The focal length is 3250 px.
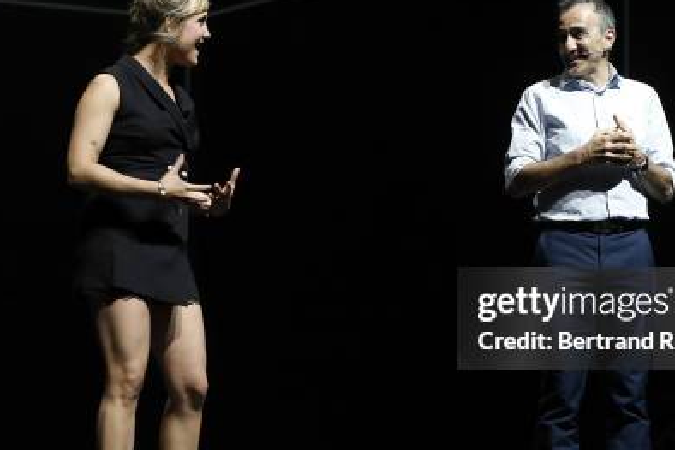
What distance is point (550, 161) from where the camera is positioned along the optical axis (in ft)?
25.6

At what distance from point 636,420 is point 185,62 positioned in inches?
54.0

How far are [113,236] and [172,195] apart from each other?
215mm

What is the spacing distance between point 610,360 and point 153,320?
111cm

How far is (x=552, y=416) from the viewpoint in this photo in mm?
7769

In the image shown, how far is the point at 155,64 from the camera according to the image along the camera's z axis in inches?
301

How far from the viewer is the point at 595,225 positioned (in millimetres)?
7937

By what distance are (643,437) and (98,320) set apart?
136 cm

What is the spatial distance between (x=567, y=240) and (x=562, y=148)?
0.78ft

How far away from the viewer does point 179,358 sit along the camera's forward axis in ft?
24.6

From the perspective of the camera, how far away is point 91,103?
730 cm

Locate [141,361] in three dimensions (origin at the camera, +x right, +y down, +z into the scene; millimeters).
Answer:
(-441, 308, 7322)

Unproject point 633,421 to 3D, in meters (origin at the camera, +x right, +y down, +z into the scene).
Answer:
(0.71, 0.47, 7.76)

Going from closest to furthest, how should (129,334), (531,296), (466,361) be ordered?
1. (129,334)
2. (531,296)
3. (466,361)

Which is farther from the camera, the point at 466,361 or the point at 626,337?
the point at 466,361

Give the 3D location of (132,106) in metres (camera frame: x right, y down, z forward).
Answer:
(-0.47, -0.27, 7.42)

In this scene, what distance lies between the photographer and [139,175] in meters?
7.42

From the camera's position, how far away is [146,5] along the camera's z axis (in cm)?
754

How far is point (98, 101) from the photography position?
7.30 m

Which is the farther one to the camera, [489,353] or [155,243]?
[489,353]

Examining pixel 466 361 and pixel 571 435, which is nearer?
pixel 571 435

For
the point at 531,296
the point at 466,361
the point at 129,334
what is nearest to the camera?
the point at 129,334

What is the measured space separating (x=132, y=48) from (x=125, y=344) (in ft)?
2.56
